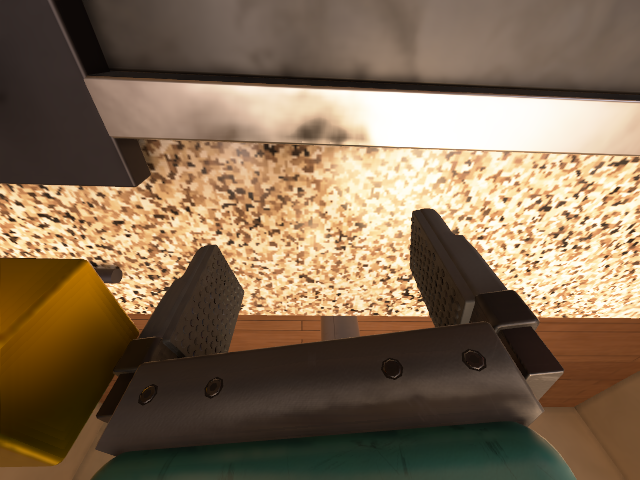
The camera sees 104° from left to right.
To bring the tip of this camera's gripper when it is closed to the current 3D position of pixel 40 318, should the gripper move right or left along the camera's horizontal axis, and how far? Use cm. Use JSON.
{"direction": "left", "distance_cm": 6.6}

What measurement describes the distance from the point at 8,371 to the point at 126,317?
0.114ft

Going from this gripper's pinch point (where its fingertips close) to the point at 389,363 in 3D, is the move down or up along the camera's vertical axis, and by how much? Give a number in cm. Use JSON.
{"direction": "down", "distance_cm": 2.0}

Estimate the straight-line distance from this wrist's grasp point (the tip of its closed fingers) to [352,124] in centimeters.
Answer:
7.4

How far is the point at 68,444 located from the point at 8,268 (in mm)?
51

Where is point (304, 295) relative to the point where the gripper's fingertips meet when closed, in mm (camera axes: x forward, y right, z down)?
(133, -15, 50)

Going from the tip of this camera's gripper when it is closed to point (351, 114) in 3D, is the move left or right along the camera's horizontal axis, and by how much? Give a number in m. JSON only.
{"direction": "right", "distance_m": 0.018}

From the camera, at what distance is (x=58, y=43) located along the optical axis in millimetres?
113

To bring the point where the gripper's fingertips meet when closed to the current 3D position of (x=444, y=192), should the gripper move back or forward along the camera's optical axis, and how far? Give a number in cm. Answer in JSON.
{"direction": "forward", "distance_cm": 6.0}

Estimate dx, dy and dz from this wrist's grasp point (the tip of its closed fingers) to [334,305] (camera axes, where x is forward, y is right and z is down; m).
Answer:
(0.144, 0.017, 0.064)

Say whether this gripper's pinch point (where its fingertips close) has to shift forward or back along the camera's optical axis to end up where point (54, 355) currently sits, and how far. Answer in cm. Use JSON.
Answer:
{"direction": "back", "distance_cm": 6.7}

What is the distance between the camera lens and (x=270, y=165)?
0.176m

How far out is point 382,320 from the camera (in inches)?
75.50

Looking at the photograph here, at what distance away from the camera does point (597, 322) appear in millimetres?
1990

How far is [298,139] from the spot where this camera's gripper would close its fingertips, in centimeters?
6.7

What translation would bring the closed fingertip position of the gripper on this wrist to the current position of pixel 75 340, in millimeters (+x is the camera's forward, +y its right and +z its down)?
(-62, -67, 20)

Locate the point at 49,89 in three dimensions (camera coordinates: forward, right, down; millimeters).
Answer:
(124, -134, -75)

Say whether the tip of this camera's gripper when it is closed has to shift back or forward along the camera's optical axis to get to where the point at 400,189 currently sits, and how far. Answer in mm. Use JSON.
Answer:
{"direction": "forward", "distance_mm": 58}

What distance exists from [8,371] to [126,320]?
35 mm

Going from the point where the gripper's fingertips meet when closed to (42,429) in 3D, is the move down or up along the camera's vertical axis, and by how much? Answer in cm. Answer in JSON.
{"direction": "down", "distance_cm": 3.8}
